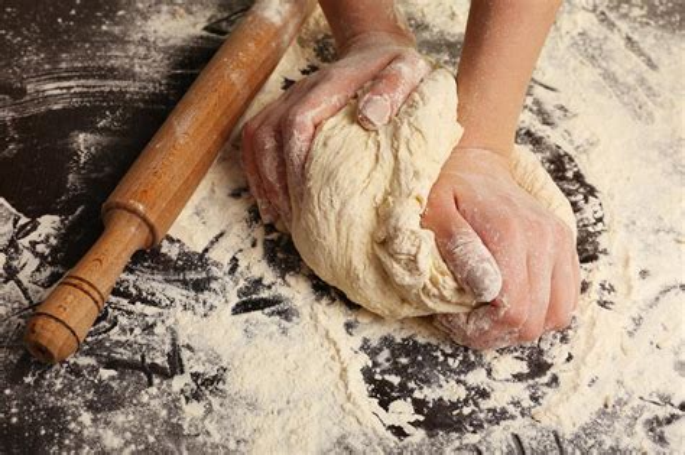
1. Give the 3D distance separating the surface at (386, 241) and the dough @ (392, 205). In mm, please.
Approximately 26 mm.
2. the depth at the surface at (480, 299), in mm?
Approximately 844 mm.
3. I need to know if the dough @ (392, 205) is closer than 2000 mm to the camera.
Yes.
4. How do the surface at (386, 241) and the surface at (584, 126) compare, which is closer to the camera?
The surface at (386, 241).
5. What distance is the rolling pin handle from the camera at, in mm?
Approximately 854 mm.
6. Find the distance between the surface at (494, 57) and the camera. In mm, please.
Approximately 929 mm.
